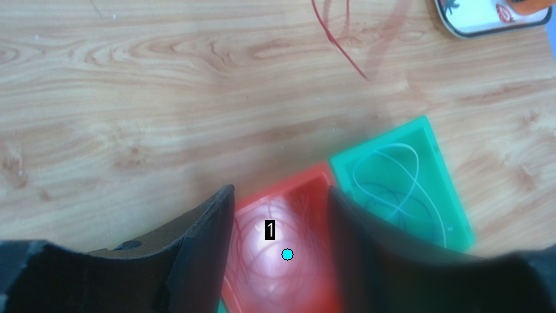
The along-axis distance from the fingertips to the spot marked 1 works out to 0.032 m.
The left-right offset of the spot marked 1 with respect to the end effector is 0.006 m to the right.
